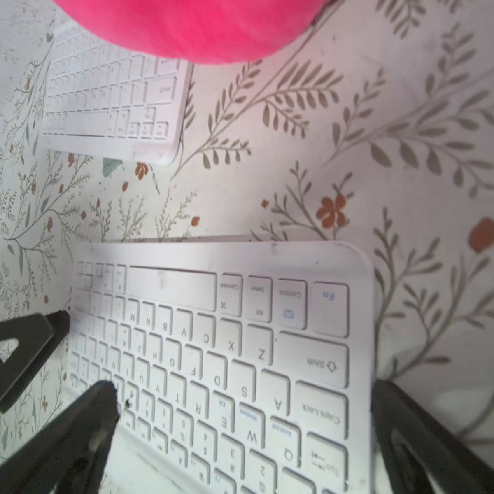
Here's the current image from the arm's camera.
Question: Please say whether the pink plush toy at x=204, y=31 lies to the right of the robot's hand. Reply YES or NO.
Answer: NO

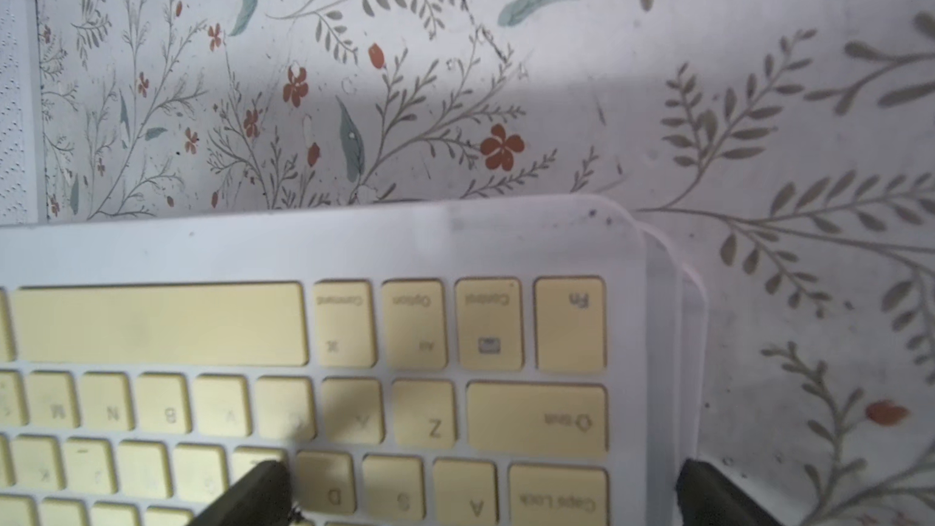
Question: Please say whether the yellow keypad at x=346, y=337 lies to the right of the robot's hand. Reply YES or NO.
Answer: NO

